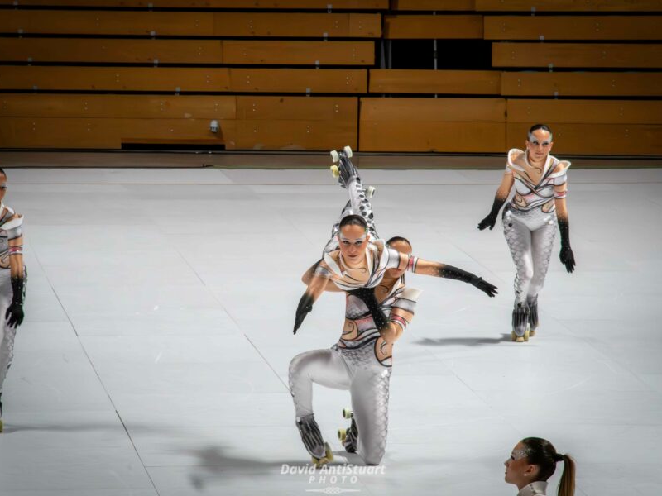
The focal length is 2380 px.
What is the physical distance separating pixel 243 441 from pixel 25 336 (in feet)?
13.5

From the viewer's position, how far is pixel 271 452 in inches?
496

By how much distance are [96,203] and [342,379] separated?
15.0m

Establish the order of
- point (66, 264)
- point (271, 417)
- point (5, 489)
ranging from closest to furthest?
point (5, 489), point (271, 417), point (66, 264)

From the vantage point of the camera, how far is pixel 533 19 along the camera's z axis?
34527 millimetres

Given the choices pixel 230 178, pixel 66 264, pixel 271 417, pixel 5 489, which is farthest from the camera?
pixel 230 178

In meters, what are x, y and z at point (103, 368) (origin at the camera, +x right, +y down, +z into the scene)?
(-1.47, 0.78, 15.39)

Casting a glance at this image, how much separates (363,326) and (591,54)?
77.0 feet

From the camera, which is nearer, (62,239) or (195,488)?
(195,488)

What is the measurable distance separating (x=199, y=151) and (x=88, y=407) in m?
20.7

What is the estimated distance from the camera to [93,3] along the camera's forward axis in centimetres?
3354

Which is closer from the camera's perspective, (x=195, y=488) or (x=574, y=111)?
(x=195, y=488)

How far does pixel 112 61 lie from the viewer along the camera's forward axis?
33.8 m

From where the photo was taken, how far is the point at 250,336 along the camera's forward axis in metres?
17.0

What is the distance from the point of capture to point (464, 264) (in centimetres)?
2151

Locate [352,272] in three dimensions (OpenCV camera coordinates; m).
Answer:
(0.11, 0.12, 11.76)

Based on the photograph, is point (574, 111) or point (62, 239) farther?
point (574, 111)

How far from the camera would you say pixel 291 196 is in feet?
91.5

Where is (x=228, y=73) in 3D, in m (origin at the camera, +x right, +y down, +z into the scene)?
(-1.46, -2.49, 34.16)

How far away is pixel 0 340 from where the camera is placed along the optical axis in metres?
12.6

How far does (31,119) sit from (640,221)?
11050 millimetres

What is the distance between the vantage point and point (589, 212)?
26.8 metres

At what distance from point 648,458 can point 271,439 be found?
6.70 ft
